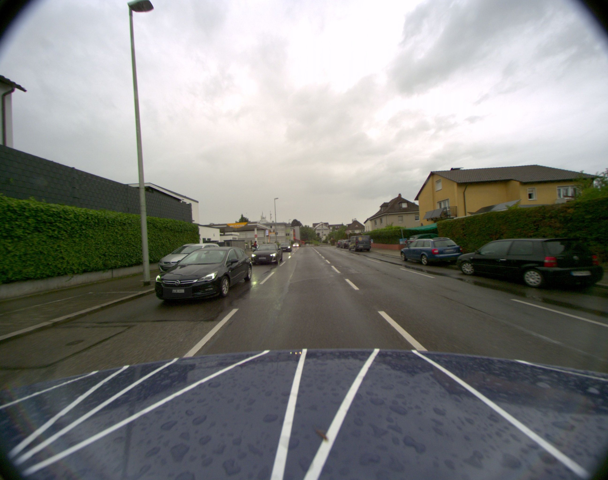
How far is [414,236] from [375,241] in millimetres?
10873

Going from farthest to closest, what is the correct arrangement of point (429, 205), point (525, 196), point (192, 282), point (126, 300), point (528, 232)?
1. point (429, 205)
2. point (525, 196)
3. point (528, 232)
4. point (126, 300)
5. point (192, 282)

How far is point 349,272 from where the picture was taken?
432 inches

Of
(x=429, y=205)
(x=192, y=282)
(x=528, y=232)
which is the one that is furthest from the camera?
(x=429, y=205)

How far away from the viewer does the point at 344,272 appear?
11.0m

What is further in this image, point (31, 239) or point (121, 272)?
point (121, 272)

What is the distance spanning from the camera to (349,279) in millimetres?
9065

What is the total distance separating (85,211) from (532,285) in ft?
52.8

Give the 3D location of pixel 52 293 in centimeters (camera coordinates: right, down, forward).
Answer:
(-883, 179, 746)

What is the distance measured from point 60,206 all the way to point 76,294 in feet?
12.0

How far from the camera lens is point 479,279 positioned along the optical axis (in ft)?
26.0

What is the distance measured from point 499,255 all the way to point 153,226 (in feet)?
52.1

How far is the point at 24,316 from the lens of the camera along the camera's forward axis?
513cm

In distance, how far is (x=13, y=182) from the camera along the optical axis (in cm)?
687

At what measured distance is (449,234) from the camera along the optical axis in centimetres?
1466

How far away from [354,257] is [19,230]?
59.6ft

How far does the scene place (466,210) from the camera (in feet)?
75.7

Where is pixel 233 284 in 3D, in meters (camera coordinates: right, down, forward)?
(-2.28, 1.33, 6.78)

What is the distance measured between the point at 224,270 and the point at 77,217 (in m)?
6.55

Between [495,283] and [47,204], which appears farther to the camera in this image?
[47,204]

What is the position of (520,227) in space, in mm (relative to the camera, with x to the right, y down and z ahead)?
(9905, -683, 9819)

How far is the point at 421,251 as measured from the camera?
11921 millimetres
